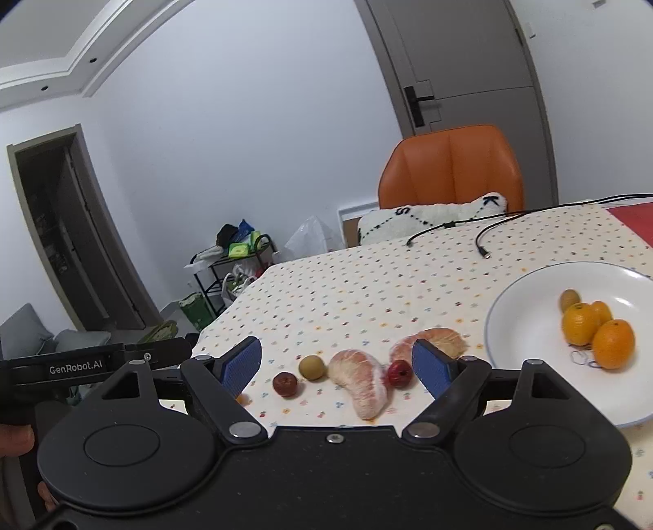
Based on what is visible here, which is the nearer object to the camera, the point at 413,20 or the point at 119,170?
the point at 413,20

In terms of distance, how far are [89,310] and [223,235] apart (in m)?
2.46

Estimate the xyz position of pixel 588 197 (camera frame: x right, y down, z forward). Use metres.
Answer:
(1.237, -0.353, 1.081)

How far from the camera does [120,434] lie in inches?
1.76

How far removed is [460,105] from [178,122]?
1.87 m

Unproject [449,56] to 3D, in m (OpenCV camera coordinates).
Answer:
(0.623, -1.166, 1.287)

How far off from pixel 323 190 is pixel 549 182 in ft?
4.66

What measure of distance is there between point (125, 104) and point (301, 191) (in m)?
1.77

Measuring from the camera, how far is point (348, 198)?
72.00 inches

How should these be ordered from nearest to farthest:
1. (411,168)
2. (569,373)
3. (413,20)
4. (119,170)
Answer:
1. (569,373)
2. (411,168)
3. (413,20)
4. (119,170)

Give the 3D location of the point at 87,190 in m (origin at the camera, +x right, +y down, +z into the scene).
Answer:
(-2.184, -0.694, 1.953)

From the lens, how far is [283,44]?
1443 millimetres

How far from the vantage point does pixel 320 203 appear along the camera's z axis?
1885 mm

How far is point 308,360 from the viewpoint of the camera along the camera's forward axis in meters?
0.31

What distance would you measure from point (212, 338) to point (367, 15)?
5.835ft

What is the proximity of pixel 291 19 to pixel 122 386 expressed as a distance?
6.587 feet

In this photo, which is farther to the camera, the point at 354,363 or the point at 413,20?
the point at 413,20

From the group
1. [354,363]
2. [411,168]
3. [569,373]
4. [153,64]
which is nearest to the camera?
[569,373]

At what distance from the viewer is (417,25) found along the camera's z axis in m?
1.23

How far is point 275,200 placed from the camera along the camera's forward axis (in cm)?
194.2

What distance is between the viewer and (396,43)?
1317 millimetres

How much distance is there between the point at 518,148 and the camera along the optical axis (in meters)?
1.43

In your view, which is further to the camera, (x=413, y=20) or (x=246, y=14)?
(x=246, y=14)
